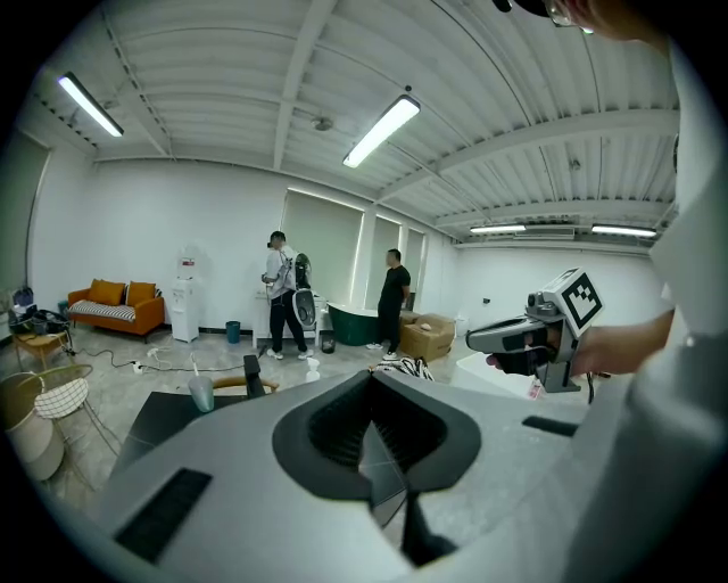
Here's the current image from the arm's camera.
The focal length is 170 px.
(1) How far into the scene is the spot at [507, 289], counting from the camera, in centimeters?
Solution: 370.1
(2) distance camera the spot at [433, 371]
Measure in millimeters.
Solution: 2251
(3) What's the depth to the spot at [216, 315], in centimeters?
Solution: 211.6
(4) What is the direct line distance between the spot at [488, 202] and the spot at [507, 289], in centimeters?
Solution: 243.4
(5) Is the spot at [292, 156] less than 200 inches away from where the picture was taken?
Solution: yep
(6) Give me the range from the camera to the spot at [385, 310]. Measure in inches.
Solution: 98.8
